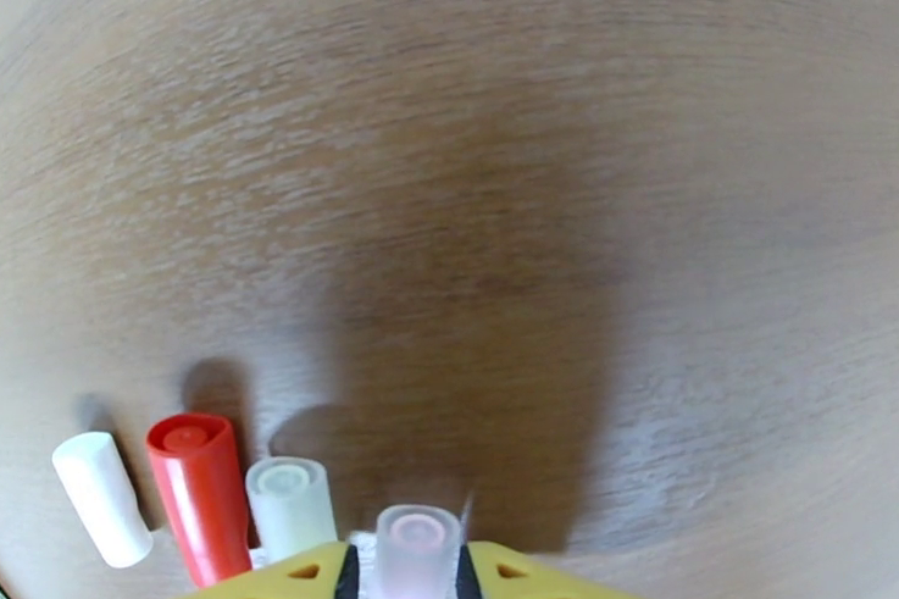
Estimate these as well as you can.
Input: If the camera pans left, will the white cap at 89,465 drift toward the middle of the frame? Return JSON.
Output: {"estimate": "yes"}
Input: Relative to the red cap at 194,458, which way, right or left in the camera view, is the gripper's sideways misalignment? Return JSON.
Output: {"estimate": "right"}
